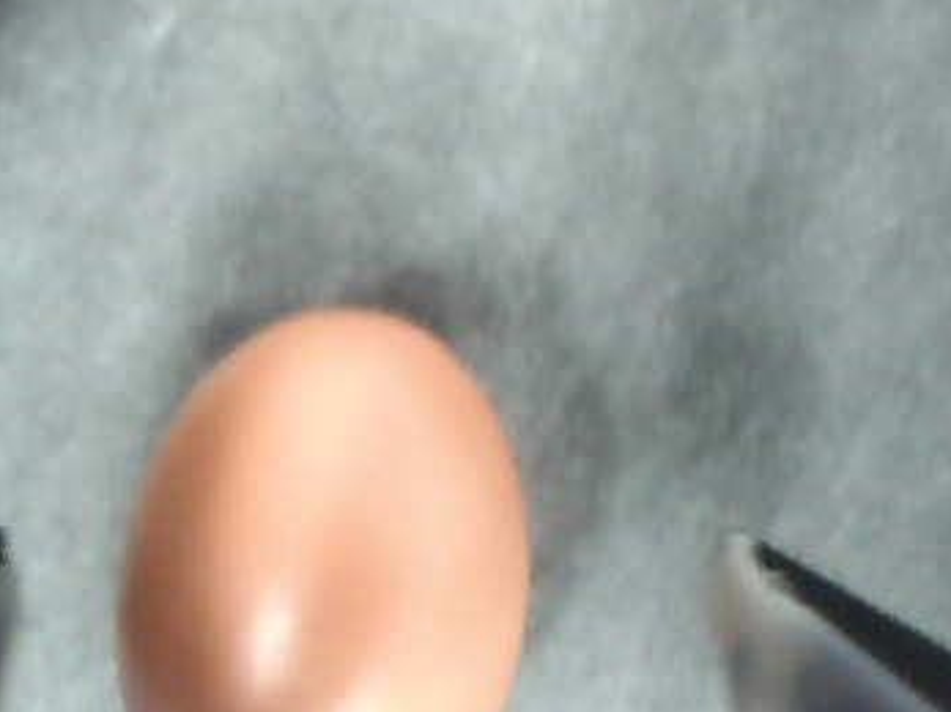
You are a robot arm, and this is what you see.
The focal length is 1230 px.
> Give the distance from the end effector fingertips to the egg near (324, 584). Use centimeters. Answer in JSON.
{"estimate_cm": 1.4}
